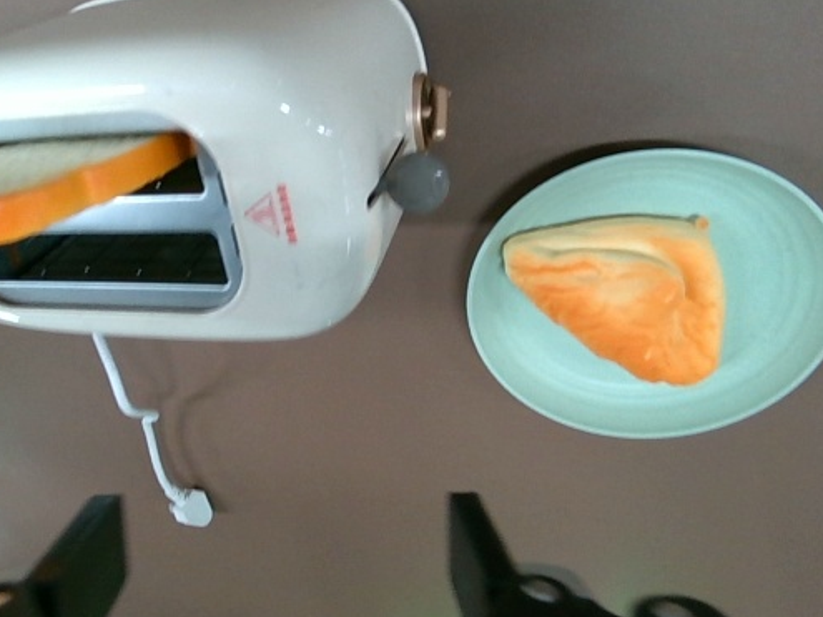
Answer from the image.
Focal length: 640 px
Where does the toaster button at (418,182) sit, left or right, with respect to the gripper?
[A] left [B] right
[B]
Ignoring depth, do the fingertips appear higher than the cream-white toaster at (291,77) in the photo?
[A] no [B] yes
[A]
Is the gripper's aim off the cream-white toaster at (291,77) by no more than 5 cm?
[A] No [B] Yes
[A]
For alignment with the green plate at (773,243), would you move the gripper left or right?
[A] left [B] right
[B]
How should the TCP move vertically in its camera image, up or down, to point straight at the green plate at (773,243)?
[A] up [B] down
[A]
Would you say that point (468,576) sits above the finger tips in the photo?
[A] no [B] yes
[A]
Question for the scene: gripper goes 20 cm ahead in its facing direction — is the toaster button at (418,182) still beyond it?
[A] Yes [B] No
[B]
